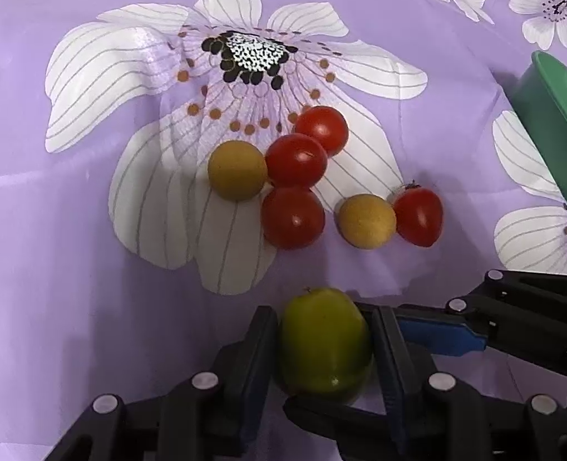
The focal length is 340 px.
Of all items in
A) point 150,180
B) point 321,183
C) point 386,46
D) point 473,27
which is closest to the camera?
point 150,180

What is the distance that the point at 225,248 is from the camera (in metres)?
0.141

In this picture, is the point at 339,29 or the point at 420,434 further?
the point at 339,29

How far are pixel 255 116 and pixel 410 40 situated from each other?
19.7cm

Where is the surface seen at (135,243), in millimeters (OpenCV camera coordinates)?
(-47, 4, 102)

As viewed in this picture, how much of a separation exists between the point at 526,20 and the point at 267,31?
0.674 m

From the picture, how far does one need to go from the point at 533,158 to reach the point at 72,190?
294mm

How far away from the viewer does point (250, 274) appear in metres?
0.139

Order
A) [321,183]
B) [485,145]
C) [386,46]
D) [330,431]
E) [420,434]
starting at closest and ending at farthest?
1. [420,434]
2. [330,431]
3. [321,183]
4. [485,145]
5. [386,46]

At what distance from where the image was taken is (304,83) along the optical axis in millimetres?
175

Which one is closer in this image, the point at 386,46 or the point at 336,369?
the point at 336,369

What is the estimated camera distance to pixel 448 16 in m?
0.343

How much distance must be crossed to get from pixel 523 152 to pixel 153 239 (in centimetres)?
25.7

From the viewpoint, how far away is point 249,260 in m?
0.142

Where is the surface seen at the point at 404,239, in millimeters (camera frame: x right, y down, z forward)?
(62, 4, 169)

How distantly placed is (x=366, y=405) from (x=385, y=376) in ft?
0.184

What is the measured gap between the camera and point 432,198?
161 mm

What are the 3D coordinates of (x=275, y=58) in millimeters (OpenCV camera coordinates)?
(-7, -91, 165)

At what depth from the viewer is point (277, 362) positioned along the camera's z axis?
0.367ft

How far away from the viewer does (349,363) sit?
0.325 feet

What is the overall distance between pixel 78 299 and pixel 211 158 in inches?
3.11

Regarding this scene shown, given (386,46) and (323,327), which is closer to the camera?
(323,327)

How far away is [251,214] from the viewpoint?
15.2cm
